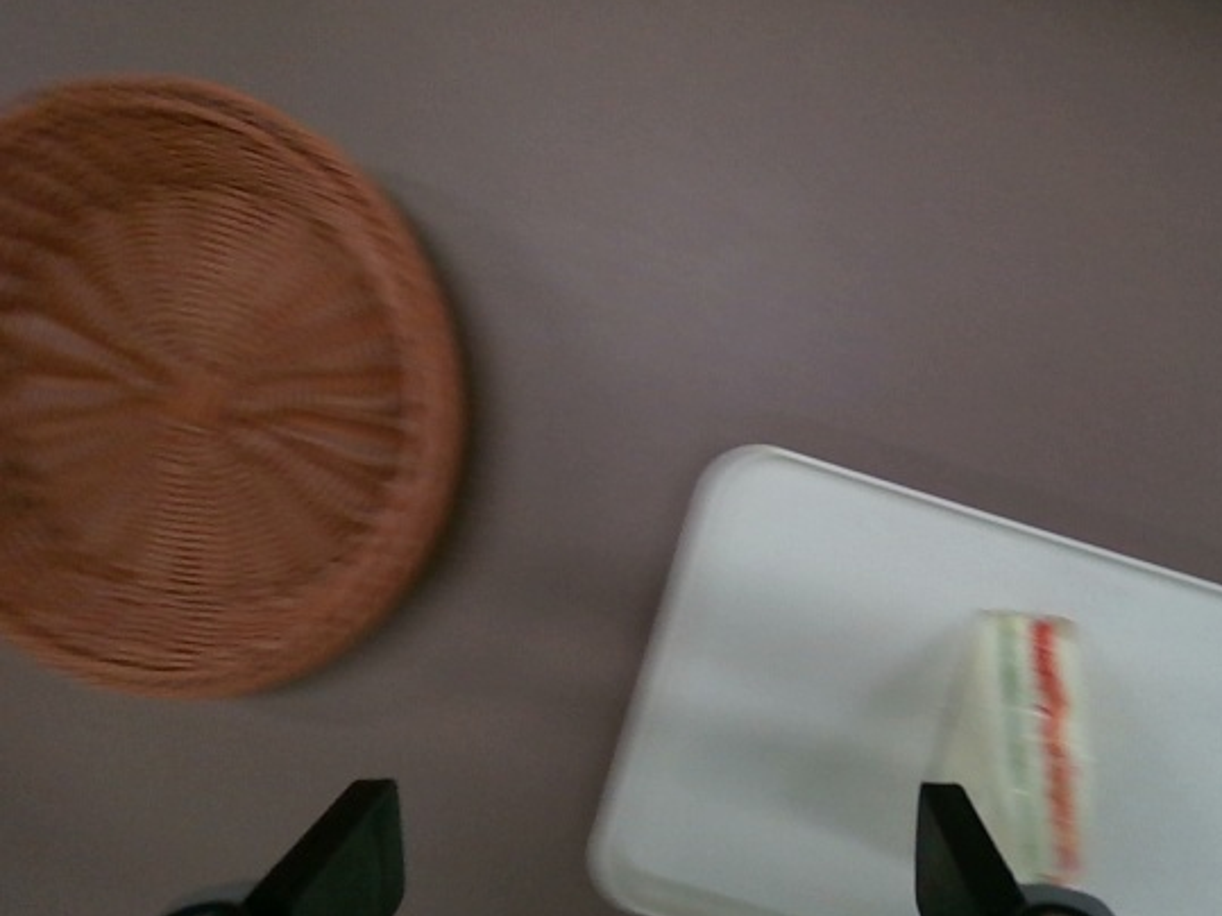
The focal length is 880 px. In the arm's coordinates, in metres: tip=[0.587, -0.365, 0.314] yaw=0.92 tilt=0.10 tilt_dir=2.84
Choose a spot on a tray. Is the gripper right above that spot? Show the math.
Tray: at (792, 681)
Spot straight below the gripper: (725, 568)
Error right in the picture ≈ 0.034 m
Error up in the picture ≈ -0.062 m
Picture right, in the arm's axes = (cos(yaw), sin(yaw)) = (cos(0.92), sin(0.92)) = (0.606, 0.796)
Picture up, in the arm's axes = (-sin(yaw), cos(yaw)) = (-0.796, 0.606)
Move = error right × picture right + error up × picture up = 0.034 × (0.606, 0.796) + (-0.062) × (-0.796, 0.606) = (0.070, -0.011) m
New position = tip + move = (0.587, -0.365) + (0.070, -0.011) = (0.657, -0.376) m
Distance to move = √(0.070² + (-0.011)²) = 0.071 m
Lined up (within 0.02 m)? 0.071 ≥ 0.02, so no
